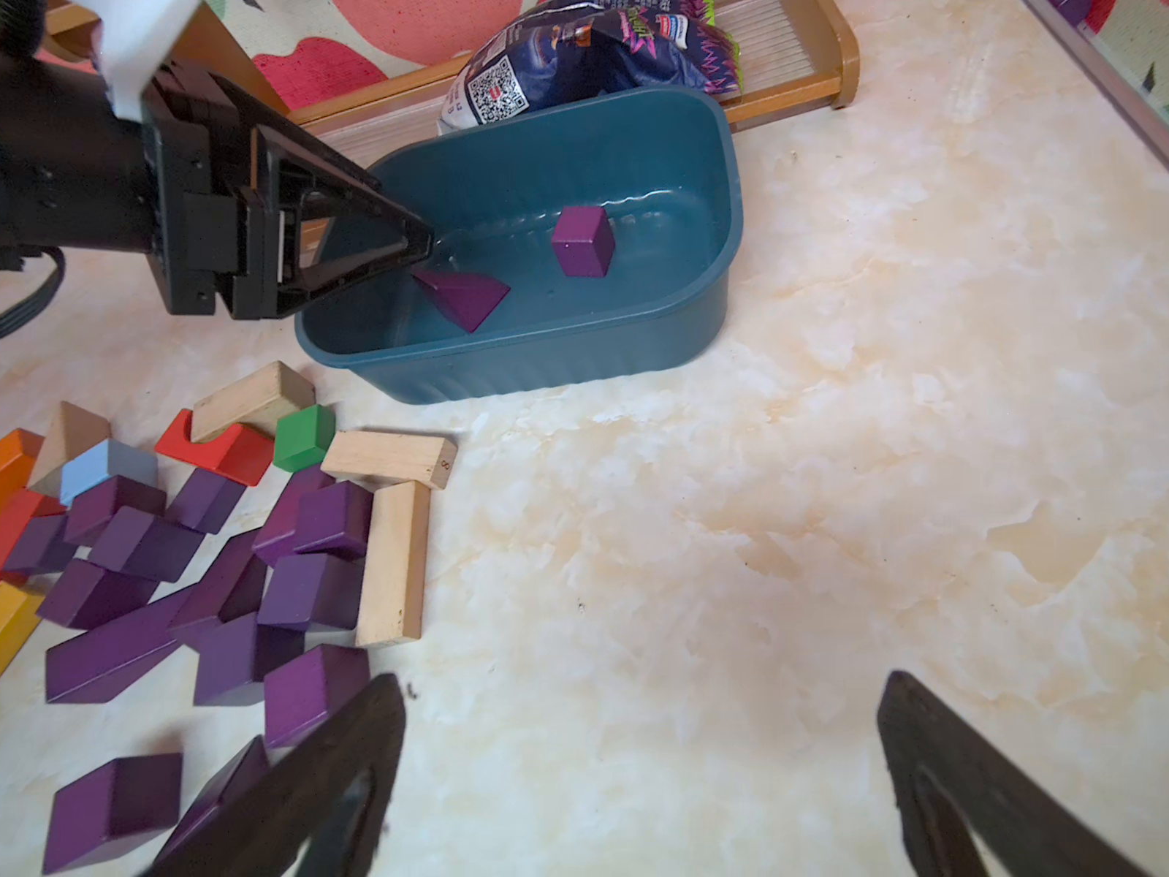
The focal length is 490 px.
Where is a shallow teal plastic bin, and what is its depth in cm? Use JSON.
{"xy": [538, 365], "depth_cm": 26.1}
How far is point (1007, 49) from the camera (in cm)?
34.1
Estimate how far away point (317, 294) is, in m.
0.219
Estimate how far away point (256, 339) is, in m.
0.371
